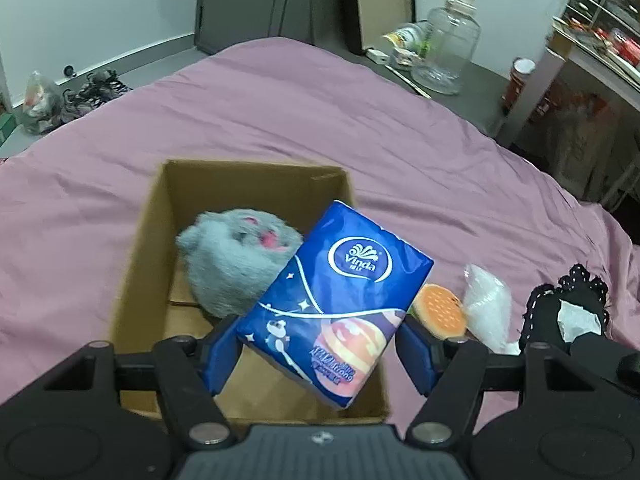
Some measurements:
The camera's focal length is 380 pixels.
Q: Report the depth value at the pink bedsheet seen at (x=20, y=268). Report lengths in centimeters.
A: 28.9 centimeters
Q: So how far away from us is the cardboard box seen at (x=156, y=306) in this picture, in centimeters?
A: 26.4 centimeters
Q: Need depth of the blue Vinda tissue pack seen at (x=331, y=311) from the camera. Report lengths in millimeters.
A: 135 millimeters
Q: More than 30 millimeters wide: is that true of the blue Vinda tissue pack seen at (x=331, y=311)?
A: yes
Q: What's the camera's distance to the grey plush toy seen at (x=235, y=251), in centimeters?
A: 26.3 centimeters
